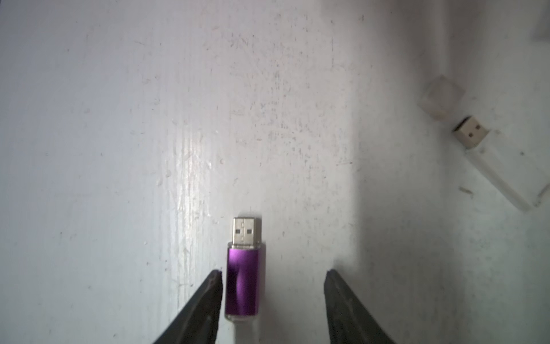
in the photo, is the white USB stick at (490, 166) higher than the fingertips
Yes.
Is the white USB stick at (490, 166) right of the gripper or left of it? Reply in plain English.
Right, I think.
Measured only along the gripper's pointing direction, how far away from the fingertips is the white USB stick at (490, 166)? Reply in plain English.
The white USB stick at (490, 166): 0.032 meters.
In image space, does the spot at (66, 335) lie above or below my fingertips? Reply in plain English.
The spot at (66, 335) appears below the fingertips in the image.
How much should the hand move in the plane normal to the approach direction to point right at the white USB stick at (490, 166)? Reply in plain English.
In the gripper frame, pointing the fingers straight at the white USB stick at (490, 166) calls for a shift of 0.116 meters to the right and 0.043 meters up.
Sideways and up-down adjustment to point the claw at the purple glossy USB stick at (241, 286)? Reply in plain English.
Slide 0.017 meters to the left and 0.006 meters down.
